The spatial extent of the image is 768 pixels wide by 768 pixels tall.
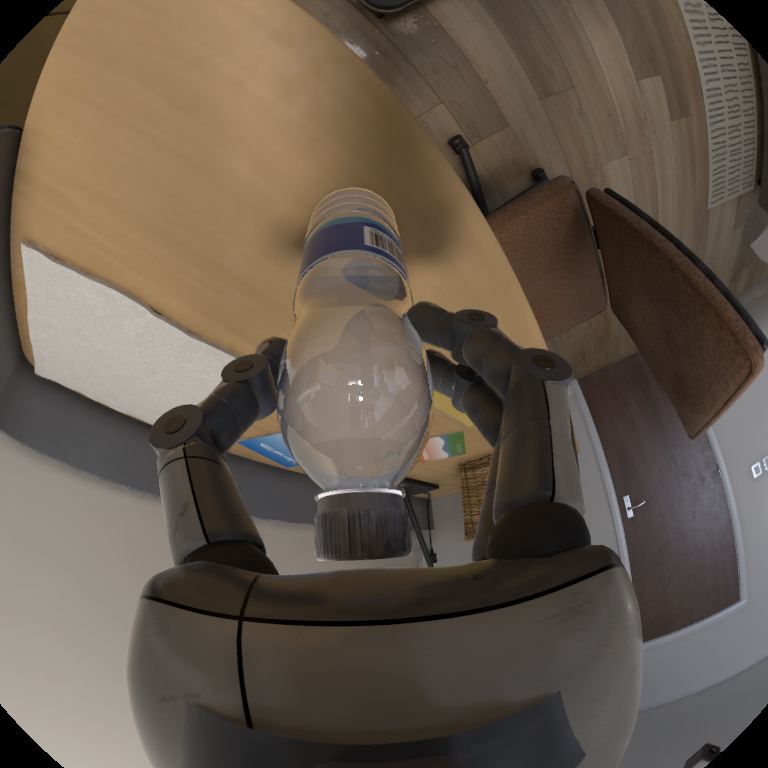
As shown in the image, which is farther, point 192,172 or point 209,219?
point 209,219

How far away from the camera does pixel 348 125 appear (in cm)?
13.3

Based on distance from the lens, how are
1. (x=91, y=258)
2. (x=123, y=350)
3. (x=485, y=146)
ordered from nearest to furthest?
(x=91, y=258), (x=123, y=350), (x=485, y=146)

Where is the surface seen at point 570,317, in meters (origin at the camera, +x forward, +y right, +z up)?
(0.701, 0.509, 0.182)

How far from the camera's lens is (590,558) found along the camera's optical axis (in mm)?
29

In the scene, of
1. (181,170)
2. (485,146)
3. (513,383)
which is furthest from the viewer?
(485,146)

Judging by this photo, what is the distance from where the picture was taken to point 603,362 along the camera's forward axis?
177.1cm

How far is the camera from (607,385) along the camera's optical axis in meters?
1.760

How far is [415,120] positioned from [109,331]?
1.179 ft

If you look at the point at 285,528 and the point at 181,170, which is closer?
the point at 181,170

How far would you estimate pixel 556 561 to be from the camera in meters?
0.031

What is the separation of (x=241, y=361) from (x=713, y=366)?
0.545 metres

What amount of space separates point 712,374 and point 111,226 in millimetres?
724

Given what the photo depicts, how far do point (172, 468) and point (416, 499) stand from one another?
3.590 feet

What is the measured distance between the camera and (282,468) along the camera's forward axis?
2.181 feet

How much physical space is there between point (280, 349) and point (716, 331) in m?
0.482

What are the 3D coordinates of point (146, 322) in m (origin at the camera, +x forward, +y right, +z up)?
(0.238, -0.244, 0.063)

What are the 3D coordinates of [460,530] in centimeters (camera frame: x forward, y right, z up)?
(129.8, 36.7, -70.3)

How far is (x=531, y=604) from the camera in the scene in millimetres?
25

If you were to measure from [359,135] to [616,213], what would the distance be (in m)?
0.461

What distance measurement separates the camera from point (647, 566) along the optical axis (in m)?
1.111

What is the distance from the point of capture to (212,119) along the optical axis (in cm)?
11.2

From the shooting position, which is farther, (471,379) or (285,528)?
(285,528)
